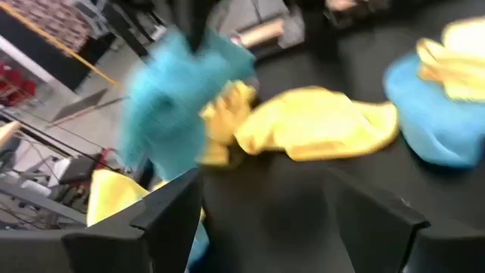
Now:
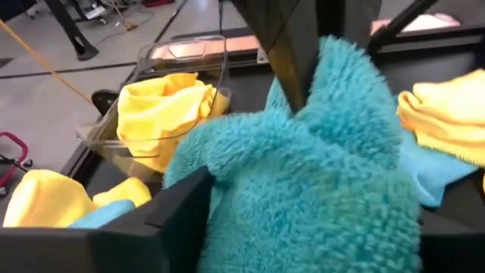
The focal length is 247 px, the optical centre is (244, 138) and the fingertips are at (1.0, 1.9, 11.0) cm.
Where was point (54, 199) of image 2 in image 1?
[112, 192]
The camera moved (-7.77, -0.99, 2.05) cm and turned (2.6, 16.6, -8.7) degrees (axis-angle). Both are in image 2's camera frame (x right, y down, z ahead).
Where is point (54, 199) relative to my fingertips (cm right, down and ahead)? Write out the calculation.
Same point in image 1: (112, 192)
Lens distortion: small
Corrected for the turn = (112, 192) rotated by (-2.6, -16.6, 8.7) degrees = (-13, 186)
Parallax in x = -13 - 54 = -67 px
Pixels from centre = -13 - 244 = -257 px
Depth = (focal length · move right - pixels from centre · move ahead) / parallax = (247 · (-7.77) - (-257) · 2.05) / (-67) = (-1919.19 - (-526.85)) / (-67) = -1392.34 / (-67) = 20.8 cm
Right of the camera ≈ -16.3 cm
Down from the camera ≈ 5.2 cm
Offset = (right, down, depth) - fingertips = (-16.3, 5.2, 20.8) - (1.0, 1.9, 11.0) = (-17.3, 3.3, 9.8) cm
Between the fingers? no
